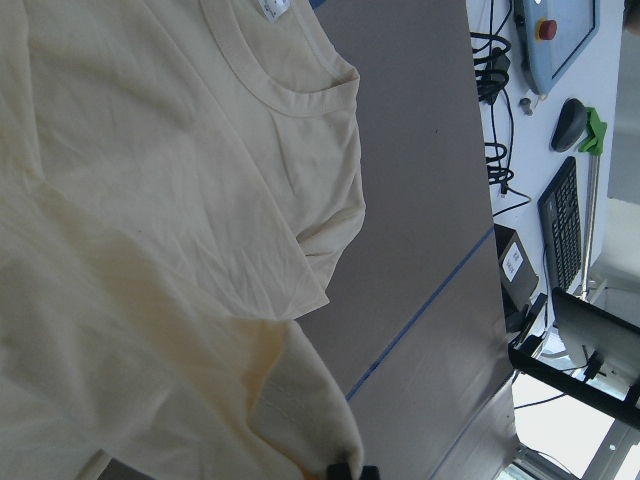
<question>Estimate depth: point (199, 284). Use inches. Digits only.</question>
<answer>13.4</answer>
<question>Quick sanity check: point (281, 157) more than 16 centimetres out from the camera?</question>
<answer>yes</answer>
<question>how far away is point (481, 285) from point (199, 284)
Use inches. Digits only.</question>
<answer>19.5</answer>
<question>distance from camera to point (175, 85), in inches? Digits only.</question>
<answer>11.4</answer>
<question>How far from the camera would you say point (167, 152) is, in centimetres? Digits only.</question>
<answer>29.9</answer>
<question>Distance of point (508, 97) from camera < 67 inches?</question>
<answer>yes</answer>
